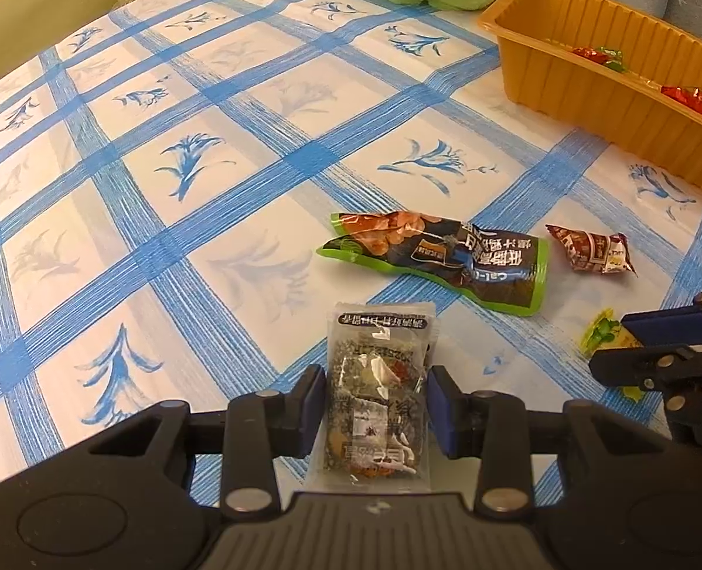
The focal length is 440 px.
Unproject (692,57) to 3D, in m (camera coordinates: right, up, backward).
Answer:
(0.339, 0.227, -0.290)

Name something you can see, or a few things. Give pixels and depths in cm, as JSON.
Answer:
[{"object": "blue checked cloth", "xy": [154, 161], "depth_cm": 27.7}, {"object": "dark red wrapped candy", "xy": [593, 248], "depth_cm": 21.0}, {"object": "green-and-black snack pouch", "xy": [442, 258], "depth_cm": 20.7}, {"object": "orange tray", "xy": [612, 102], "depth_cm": 23.9}]

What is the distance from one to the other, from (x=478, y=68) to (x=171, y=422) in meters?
0.35

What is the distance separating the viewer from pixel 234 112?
30.4cm

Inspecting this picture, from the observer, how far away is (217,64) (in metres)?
0.35

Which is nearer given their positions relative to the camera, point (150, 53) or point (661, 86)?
point (661, 86)

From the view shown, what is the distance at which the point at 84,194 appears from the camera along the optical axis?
0.27 metres

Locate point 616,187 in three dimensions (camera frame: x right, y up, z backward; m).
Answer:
(0.178, 0.065, -0.249)

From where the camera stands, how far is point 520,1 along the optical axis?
0.29m

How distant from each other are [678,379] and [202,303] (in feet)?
0.71

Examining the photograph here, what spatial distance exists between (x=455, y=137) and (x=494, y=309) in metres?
0.13

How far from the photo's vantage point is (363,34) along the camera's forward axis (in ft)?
1.18

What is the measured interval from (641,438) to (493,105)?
0.29 m

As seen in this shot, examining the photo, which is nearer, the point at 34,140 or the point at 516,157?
the point at 516,157

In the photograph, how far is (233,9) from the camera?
41.6cm

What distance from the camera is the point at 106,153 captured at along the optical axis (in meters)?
0.29

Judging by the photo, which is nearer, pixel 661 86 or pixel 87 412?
pixel 87 412

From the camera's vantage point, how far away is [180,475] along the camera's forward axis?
0.08 meters
